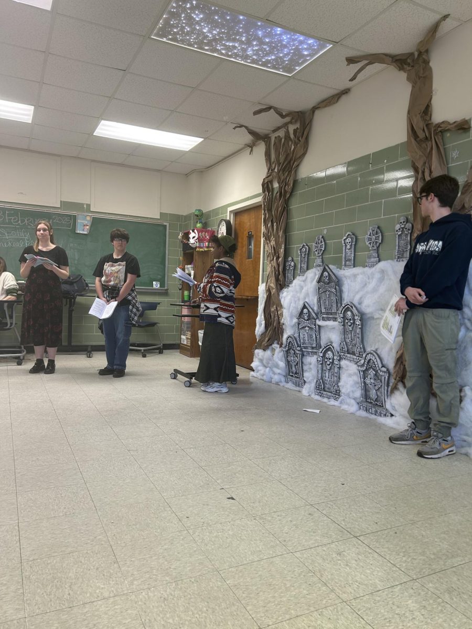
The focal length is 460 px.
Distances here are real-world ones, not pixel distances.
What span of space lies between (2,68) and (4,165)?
234 centimetres

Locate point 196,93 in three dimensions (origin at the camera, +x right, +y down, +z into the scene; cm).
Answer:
(-36, -204, 423)

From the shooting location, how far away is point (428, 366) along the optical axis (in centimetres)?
286

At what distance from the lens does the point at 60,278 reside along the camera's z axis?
479cm

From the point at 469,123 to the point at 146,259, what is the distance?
4.97 metres

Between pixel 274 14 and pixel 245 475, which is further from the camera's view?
pixel 274 14

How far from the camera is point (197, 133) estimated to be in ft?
17.3

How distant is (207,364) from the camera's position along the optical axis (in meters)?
4.11

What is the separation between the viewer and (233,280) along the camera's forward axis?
13.5ft

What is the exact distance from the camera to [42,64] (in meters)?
3.82

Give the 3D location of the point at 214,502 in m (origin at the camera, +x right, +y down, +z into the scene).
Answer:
(-0.09, 0.80, 1.95)

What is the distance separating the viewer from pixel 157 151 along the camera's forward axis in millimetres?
5969

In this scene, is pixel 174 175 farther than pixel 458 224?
Yes

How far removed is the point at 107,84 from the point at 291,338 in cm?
288

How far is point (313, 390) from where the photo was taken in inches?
164

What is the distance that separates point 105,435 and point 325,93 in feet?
11.2

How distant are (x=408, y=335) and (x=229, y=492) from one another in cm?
152

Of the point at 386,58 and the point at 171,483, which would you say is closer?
the point at 171,483

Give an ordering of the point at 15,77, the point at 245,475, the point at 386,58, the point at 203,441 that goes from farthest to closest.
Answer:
the point at 15,77
the point at 386,58
the point at 203,441
the point at 245,475

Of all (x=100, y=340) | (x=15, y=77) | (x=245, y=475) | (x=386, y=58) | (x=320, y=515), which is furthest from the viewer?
(x=100, y=340)

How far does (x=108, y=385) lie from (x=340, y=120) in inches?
125

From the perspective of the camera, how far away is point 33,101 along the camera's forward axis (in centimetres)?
457

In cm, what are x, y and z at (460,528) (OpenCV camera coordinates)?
(88, 84, 180)
